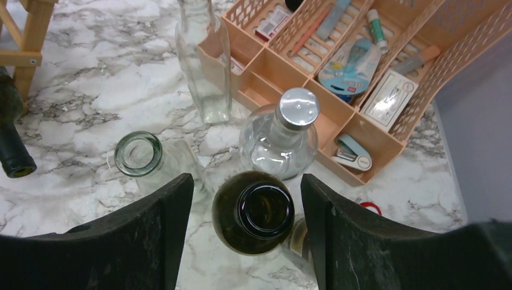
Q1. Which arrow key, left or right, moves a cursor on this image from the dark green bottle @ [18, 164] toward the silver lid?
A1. Right.

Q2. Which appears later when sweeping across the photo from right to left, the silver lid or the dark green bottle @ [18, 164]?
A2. The dark green bottle.

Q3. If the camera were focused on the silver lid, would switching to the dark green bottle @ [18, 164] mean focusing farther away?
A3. Yes.

